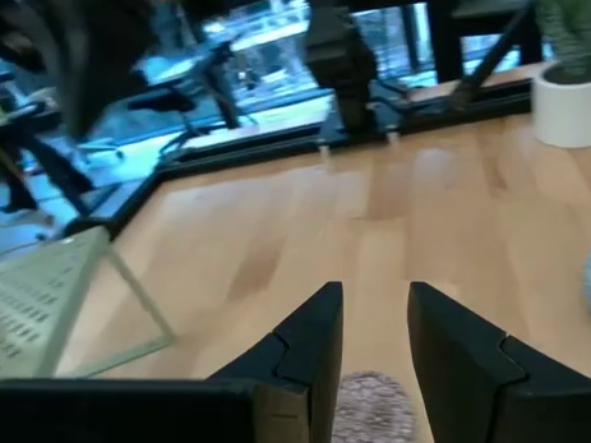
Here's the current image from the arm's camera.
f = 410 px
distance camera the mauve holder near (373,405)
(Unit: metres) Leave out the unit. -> 0.259
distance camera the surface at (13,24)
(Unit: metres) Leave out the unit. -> 0.277
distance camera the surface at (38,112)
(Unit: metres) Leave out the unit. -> 2.255
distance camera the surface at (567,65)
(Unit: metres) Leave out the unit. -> 0.448
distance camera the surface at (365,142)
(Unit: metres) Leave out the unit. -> 0.637
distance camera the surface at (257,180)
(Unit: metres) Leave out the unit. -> 0.666
